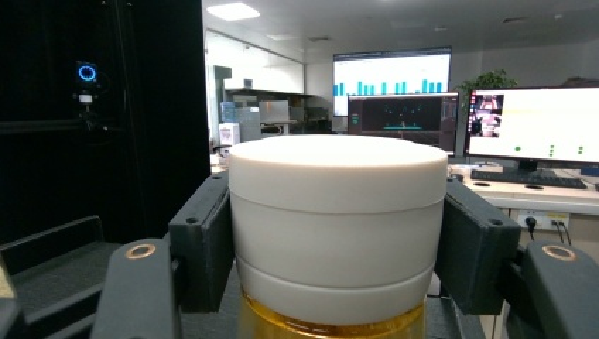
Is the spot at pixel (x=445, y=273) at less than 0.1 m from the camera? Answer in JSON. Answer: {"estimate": true}
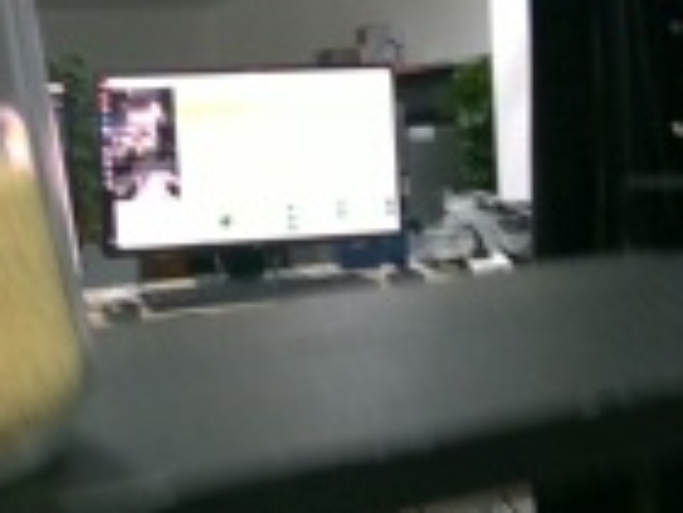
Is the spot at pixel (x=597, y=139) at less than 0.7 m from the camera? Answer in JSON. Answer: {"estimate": false}
